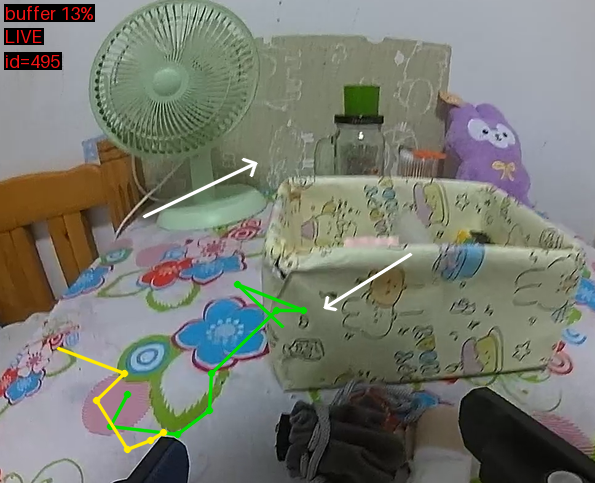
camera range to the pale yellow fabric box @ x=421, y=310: 197 mm
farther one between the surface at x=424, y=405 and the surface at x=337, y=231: the surface at x=337, y=231
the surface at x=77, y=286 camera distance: 400 mm
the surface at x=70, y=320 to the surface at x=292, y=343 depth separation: 128 mm
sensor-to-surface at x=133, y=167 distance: 627 mm
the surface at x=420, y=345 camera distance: 207 mm
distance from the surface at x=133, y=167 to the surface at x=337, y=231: 459 mm
